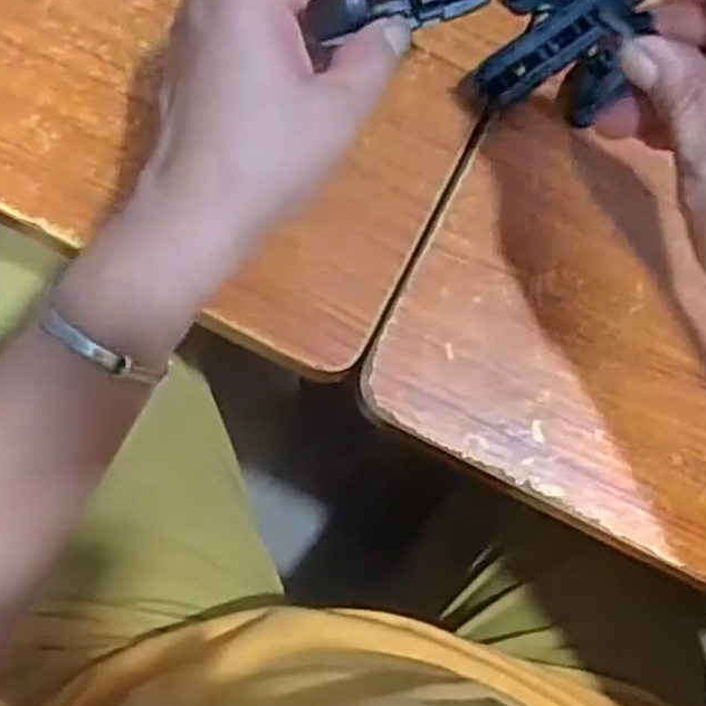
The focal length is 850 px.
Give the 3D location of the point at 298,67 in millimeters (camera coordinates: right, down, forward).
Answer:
(-19, -96, 298)

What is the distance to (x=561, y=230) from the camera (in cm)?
39.8

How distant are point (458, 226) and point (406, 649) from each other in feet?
0.698

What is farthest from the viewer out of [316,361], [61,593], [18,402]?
[61,593]

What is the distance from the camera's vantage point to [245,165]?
295mm

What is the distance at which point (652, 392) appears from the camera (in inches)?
15.29

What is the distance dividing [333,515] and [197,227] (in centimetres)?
64.8

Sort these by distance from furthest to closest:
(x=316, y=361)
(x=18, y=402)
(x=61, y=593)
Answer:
(x=61, y=593), (x=316, y=361), (x=18, y=402)

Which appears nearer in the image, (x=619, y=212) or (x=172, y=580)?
(x=619, y=212)

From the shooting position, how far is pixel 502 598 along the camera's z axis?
1.720 feet

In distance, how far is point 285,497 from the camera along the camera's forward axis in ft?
3.078

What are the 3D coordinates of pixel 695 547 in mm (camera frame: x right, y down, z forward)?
(152, 87, 376)

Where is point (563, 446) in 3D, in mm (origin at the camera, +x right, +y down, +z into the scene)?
(94, 42, 380)

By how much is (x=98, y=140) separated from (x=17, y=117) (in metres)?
0.037

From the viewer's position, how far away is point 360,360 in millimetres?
380

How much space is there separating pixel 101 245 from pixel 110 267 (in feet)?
0.036

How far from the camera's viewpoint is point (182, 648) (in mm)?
407

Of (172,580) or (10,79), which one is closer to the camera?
(10,79)

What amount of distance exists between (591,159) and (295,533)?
62.3 centimetres

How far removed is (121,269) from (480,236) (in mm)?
174

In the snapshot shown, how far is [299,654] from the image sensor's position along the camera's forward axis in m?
0.399

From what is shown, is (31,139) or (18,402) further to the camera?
(31,139)

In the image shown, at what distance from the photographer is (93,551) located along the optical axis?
0.428m
